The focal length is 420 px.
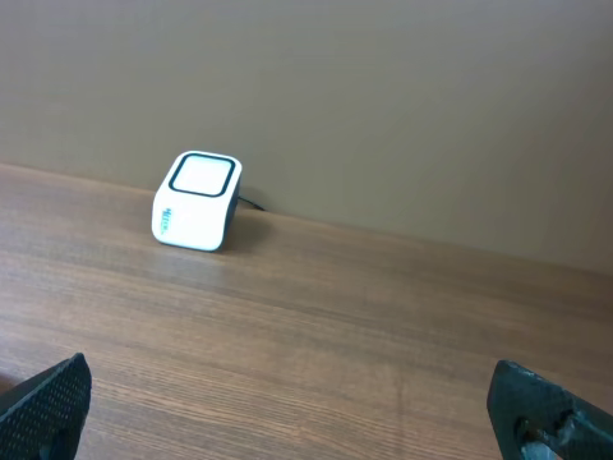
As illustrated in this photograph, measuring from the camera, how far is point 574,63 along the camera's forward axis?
0.522 meters

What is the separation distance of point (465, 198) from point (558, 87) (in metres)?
0.179

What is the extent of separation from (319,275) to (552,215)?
361 millimetres

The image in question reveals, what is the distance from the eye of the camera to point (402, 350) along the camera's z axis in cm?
40.1

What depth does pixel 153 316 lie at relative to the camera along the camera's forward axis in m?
0.385

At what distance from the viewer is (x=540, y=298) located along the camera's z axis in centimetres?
53.6

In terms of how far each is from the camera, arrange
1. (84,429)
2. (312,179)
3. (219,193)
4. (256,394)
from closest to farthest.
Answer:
1. (84,429)
2. (256,394)
3. (219,193)
4. (312,179)

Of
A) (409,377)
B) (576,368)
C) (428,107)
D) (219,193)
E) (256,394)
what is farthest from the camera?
(428,107)

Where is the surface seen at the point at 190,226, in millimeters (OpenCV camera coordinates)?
(-140, -4, 495)

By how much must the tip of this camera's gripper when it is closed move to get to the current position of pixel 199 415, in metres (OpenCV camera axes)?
(-0.073, 0.100, 0.202)

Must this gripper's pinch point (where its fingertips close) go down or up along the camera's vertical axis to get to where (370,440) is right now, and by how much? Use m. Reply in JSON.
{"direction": "down", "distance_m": 0.119}

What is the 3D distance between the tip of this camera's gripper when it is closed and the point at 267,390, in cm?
25.3

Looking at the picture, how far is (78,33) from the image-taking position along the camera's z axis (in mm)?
563

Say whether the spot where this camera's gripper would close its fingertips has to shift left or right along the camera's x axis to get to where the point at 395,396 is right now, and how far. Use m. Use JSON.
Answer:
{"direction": "right", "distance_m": 0.077}

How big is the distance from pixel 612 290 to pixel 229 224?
0.535m

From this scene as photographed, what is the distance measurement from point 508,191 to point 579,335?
0.214 metres

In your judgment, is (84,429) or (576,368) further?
(576,368)

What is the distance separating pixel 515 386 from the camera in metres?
0.087

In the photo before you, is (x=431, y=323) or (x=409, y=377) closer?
(x=409, y=377)

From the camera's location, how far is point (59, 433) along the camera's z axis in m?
0.081

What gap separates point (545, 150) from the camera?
56.9 centimetres

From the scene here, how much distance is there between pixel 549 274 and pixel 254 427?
50.2cm

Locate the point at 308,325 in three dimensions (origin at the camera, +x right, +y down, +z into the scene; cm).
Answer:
(0.1, 9.4, 41.2)

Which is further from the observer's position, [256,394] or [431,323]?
[431,323]

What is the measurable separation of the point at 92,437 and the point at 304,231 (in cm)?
38.8

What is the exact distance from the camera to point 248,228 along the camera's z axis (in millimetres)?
588

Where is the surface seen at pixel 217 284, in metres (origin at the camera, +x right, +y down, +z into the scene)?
(-0.098, 0.059, 0.451)
